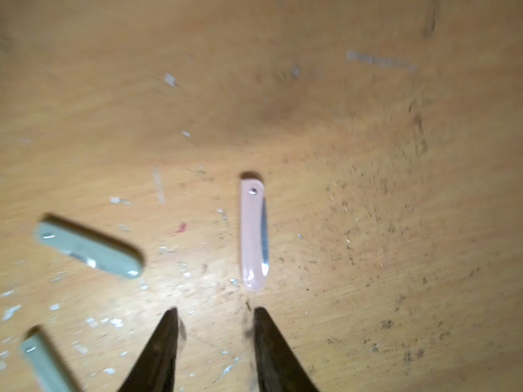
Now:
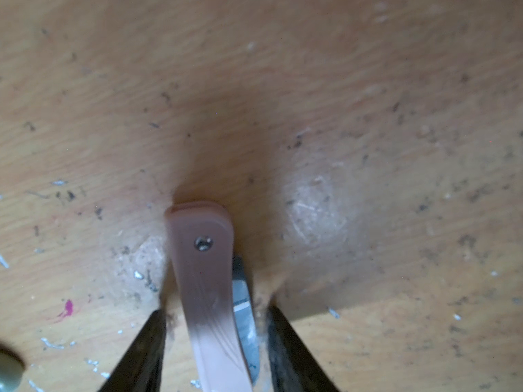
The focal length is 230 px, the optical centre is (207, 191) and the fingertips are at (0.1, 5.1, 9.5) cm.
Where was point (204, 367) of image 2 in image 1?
[245, 255]
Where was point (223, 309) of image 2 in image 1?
[256, 221]
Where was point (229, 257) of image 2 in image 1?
[261, 198]
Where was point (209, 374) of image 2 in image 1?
[247, 259]
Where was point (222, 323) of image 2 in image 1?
[255, 229]
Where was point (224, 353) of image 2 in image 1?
[254, 246]
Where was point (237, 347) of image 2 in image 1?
[259, 241]
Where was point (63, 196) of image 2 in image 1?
[200, 172]
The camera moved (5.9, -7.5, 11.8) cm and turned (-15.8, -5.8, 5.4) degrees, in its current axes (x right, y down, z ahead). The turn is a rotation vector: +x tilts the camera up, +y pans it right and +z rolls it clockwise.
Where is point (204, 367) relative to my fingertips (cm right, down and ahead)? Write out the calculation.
In image 1: (245, 255)
Lens distortion: small
With the camera's turn undone = (245, 255) rotated by (15.8, 5.8, -5.4) degrees = (271, 186)
Parallax in y = 186 - 367 = -181 px
Pixels from centre = 186 - 191 = -5 px
Depth = (focal length * move down - pixels from centre * move ahead) / parallax = (230 * (-7.5) - (-5) * 11.8) / (-181) = (-1725 - (-59)) / (-181) = -1666 / (-181) = 9.2 cm
Right of the camera: about -0.1 cm
Down from the camera: about 6.5 cm
From the fingertips = (right, down, depth) - fingertips = (-0.1, 6.5, 9.2) - (0.1, 5.1, 9.5) = (-0.2, 1.4, -0.3) cm
If I closed now, would that point be between the fingertips? maybe
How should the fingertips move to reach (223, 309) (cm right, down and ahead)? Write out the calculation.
In image 1: (256, 221)
Lens distortion: small
With the camera's turn undone = (256, 221) rotated by (15.8, 5.8, -5.4) degrees = (281, 151)
Parallax in y = 151 - 309 = -158 px
Pixels from centre = 151 - 191 = -40 px
Depth = (focal length * move down - pixels from centre * move ahead) / parallax = (230 * (-7.5) - (-40) * 11.8) / (-158) = (-1725 - (-472)) / (-158) = -1253 / (-158) = 7.9 cm
Right of the camera: about 0.5 cm
Down from the camera: about 3.8 cm
From the fingertips = (right, down, depth) - fingertips = (0.5, 3.8, 7.9) - (0.1, 5.1, 9.5) = (0.4, -1.3, -1.6) cm
If I closed now, would that point be between the fingertips? no
